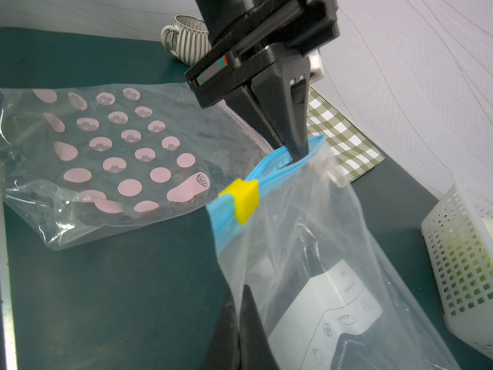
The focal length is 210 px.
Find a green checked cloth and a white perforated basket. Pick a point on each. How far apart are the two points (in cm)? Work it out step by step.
Green checked cloth: pixel (356, 153), depth ≈ 50.2 cm
White perforated basket: pixel (471, 315), depth ≈ 27.1 cm
Offset across the image ≈ 22.7 cm
Depth offset = 50.2 − 27.1 = 23.1 cm
Total distance = √(offset across the image² + depth offset²) = √(22.7² + 23.1²) = 32.4 cm
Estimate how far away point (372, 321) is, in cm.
25.7
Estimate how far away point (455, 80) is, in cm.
44.7
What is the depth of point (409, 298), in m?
0.303
